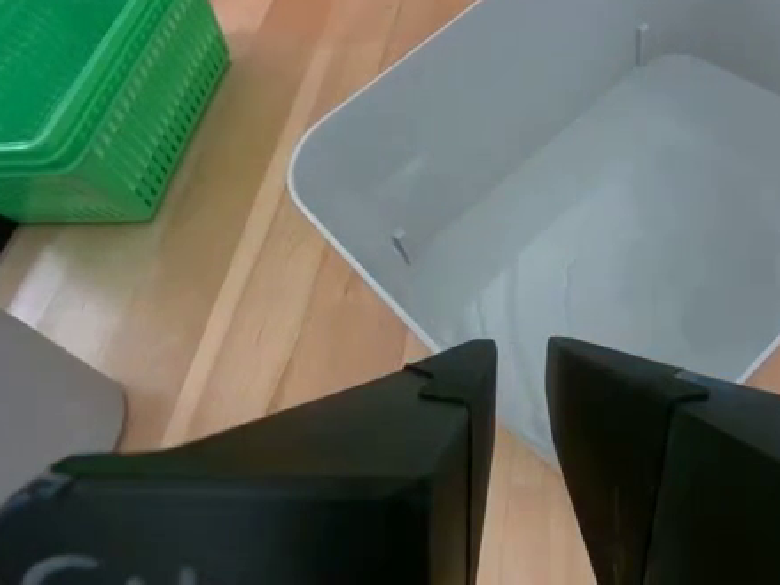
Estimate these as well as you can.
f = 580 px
(1) How much farther forward along the gripper's pointing direction is the light grey basket at 614,176 than the fingertips?
A: 314 millimeters B: 77 millimeters C: 155 millimeters
Solution: C: 155 millimeters
(2) Q: in the gripper frame, how should the end effector translate to align with the green basket at 82,96?
A: left by 176 millimeters / up by 43 millimeters B: left by 176 millimeters / down by 43 millimeters C: right by 176 millimeters / up by 43 millimeters D: right by 176 millimeters / down by 43 millimeters
Solution: A: left by 176 millimeters / up by 43 millimeters
(3) What is the remaining forward travel for the fingers to reach the green basket at 82,96?
A: 356 millimeters B: 237 millimeters C: 536 millimeters D: 158 millimeters
Solution: D: 158 millimeters
